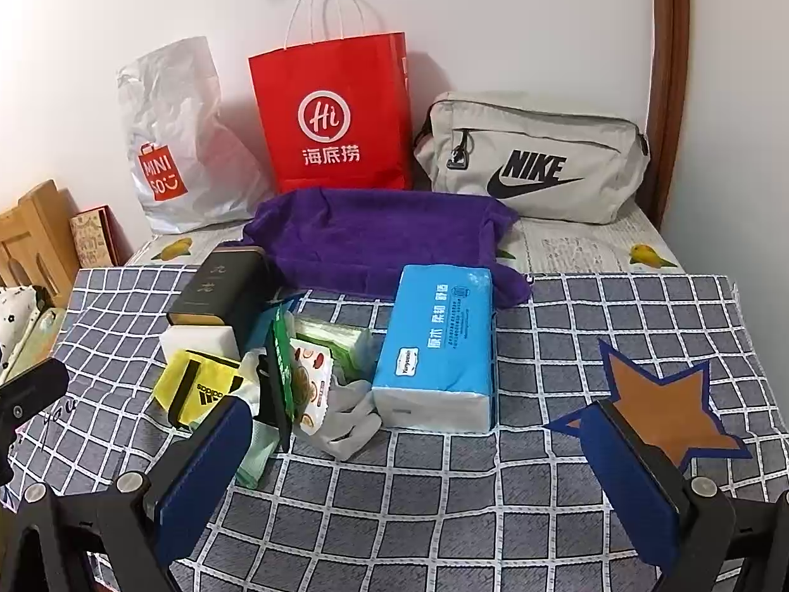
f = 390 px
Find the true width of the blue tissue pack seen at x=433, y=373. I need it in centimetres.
roughly 8.7 centimetres
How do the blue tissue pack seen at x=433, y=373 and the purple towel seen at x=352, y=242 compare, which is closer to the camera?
the blue tissue pack
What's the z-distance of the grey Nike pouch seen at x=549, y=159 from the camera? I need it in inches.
roughly 20.6 inches
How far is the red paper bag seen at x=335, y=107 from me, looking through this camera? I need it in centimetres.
roughly 53.5 centimetres
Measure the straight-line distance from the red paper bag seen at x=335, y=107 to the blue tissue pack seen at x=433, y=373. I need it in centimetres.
roughly 44.0 centimetres
